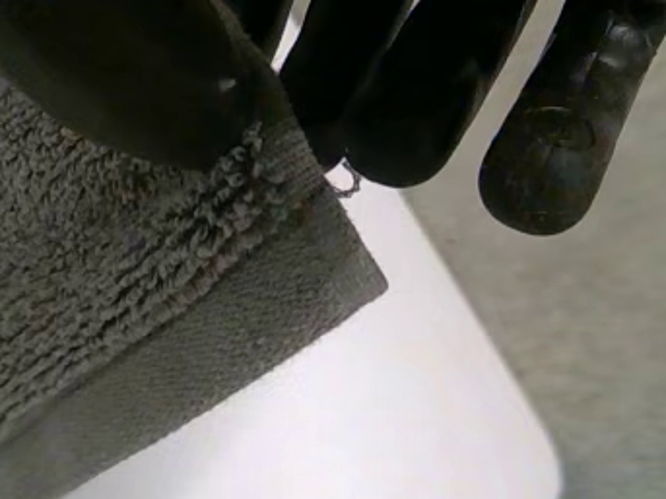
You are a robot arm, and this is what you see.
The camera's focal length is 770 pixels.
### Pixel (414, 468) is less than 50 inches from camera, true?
Yes

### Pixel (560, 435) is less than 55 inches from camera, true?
Yes

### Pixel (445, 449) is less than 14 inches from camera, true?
No

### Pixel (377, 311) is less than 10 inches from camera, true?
No

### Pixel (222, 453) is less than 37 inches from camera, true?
Yes

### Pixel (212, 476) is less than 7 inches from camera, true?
No

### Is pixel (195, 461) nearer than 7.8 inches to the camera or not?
No

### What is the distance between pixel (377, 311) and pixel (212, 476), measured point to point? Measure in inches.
About 9.8 inches

